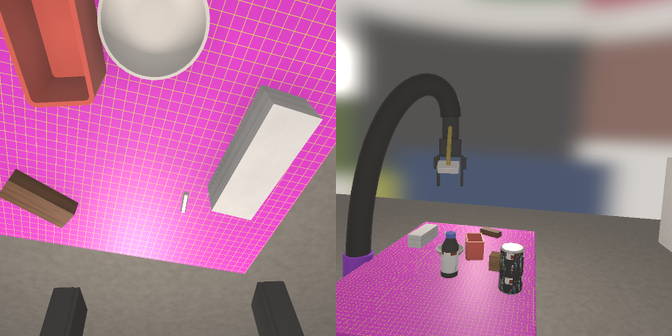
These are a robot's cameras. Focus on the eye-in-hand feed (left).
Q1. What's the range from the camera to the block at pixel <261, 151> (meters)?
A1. 0.316 m

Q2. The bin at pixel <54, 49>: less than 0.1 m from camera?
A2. no

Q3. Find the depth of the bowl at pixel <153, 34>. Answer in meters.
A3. 0.287 m

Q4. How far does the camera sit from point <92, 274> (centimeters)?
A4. 202.3 cm

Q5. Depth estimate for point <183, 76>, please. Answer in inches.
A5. 12.4 in

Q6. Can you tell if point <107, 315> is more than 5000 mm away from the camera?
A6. no

